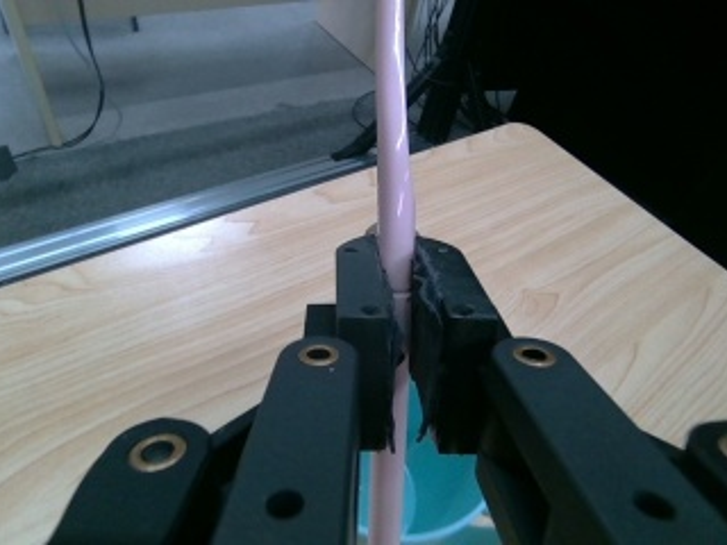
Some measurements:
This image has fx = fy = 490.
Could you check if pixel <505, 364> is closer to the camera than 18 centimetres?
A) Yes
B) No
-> A
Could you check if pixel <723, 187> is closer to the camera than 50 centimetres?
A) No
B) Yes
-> A
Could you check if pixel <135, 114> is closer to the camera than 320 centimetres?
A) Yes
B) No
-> A
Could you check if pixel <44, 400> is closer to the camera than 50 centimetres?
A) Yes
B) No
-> A
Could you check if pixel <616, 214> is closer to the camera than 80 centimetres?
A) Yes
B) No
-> A
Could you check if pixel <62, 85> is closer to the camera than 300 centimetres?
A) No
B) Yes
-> B
